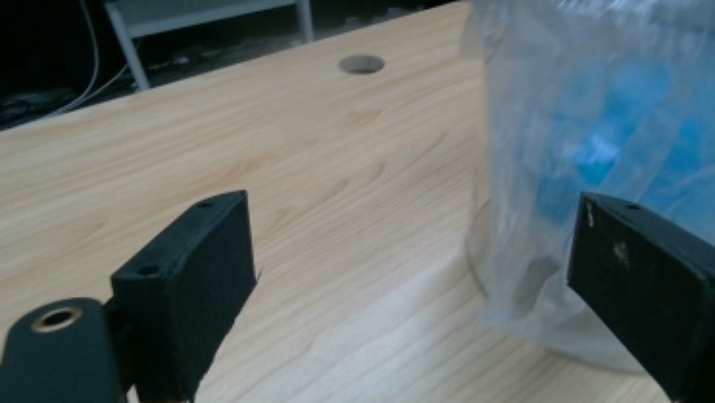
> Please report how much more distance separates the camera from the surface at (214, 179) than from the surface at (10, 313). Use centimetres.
Along the optical axis, the surface at (214, 179) is offset behind the surface at (10, 313) by 7.9 centimeters.
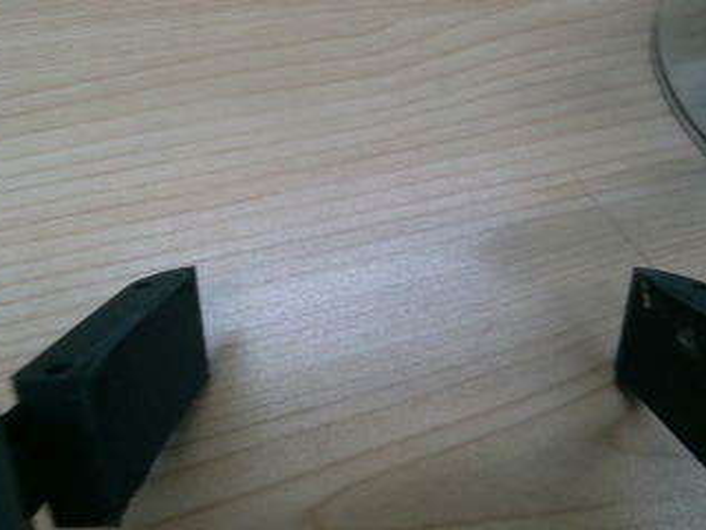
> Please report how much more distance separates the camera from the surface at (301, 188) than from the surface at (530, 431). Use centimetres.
Along the optical axis, the surface at (301, 188) is offset behind the surface at (530, 431) by 2.8 centimeters.
